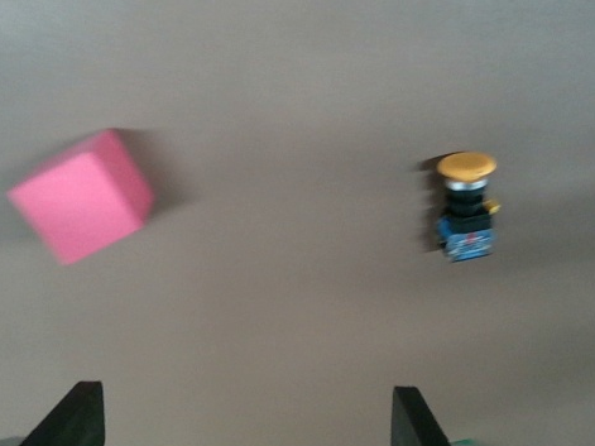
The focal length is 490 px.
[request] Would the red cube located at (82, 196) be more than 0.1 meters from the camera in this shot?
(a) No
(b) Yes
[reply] b
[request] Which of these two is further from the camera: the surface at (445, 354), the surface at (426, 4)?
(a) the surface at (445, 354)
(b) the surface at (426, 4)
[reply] a
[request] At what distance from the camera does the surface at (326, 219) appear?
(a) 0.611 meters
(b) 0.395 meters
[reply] b
